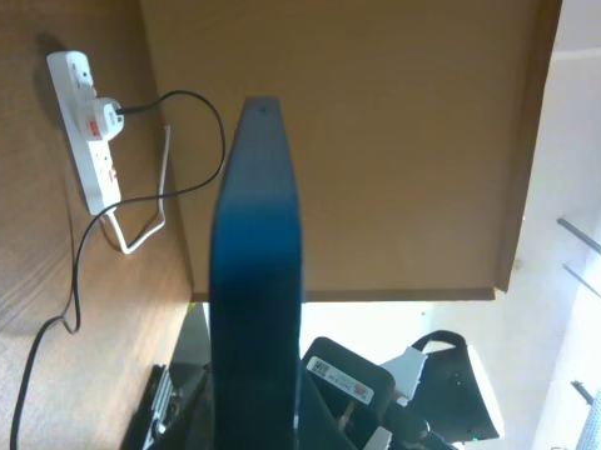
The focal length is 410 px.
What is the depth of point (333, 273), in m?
1.009
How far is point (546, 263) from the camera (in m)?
2.629
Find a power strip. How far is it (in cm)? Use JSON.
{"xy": [69, 68], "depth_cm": 47.5}
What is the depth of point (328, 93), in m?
0.831
